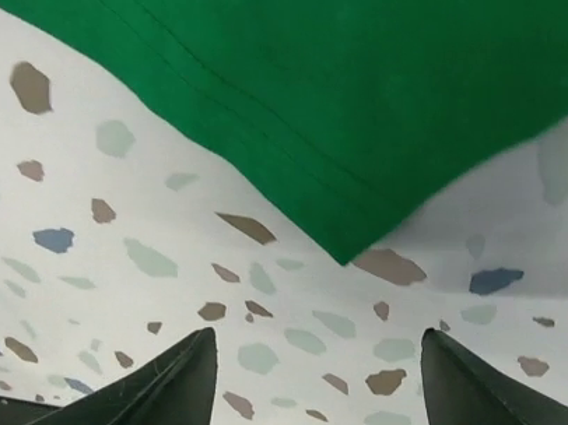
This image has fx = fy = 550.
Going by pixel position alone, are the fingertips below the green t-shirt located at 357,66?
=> Yes
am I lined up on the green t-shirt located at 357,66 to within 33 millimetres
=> No
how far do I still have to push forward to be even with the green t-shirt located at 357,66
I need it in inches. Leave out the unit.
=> 1.0
